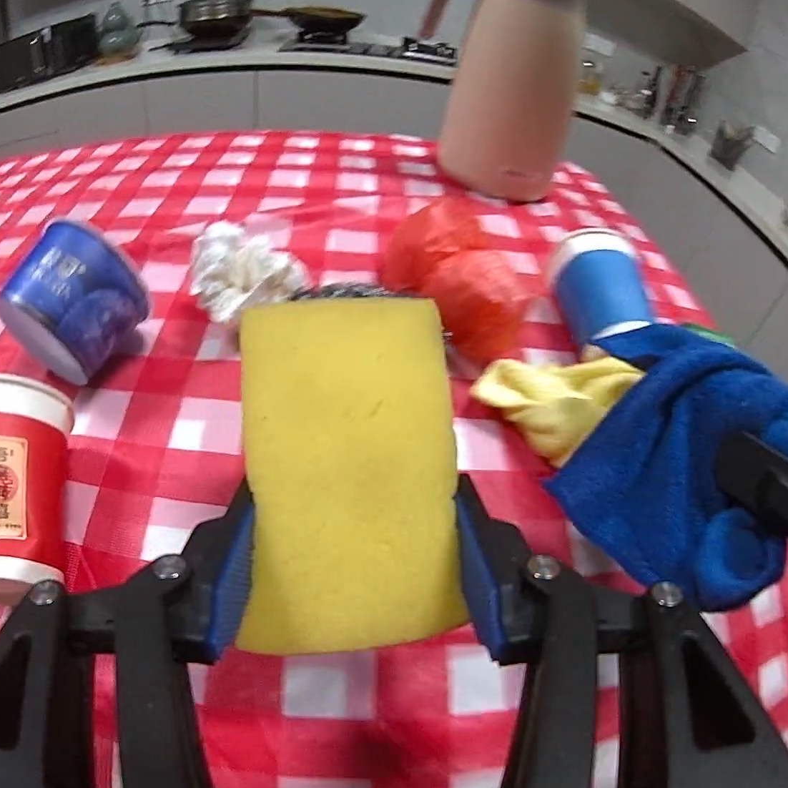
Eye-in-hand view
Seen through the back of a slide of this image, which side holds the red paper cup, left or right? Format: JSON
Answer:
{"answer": "right"}
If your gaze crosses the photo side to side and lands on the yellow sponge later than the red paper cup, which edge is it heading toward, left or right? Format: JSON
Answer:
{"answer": "right"}
